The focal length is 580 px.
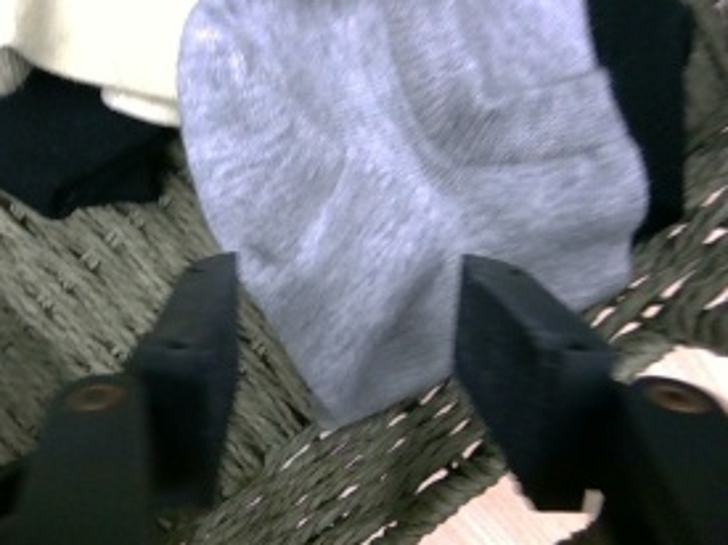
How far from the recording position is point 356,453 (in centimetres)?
15.2

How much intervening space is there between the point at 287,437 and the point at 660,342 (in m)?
0.114

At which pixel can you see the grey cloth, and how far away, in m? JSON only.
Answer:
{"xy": [414, 133], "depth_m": 0.136}

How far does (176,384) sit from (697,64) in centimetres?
18.1

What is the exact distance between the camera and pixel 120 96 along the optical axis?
134 millimetres

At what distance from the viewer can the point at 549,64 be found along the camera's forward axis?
5.14 inches

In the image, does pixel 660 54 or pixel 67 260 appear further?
pixel 67 260

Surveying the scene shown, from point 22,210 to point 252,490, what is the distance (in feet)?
0.361

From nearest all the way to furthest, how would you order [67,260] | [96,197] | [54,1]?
[54,1], [96,197], [67,260]

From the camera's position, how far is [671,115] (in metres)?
0.136

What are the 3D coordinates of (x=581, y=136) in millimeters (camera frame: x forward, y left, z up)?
(132, -47, 30)

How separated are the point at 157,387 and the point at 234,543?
10.4 centimetres

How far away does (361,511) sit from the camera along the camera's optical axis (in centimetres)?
12.9

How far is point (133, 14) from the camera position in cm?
12.7

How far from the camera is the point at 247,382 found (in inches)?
7.09

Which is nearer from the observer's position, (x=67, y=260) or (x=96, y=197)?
(x=96, y=197)

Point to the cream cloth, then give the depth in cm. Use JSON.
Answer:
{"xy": [96, 11], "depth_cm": 12.5}

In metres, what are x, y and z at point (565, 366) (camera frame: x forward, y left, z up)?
(0.071, -0.023, -0.011)

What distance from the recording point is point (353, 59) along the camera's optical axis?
0.434ft
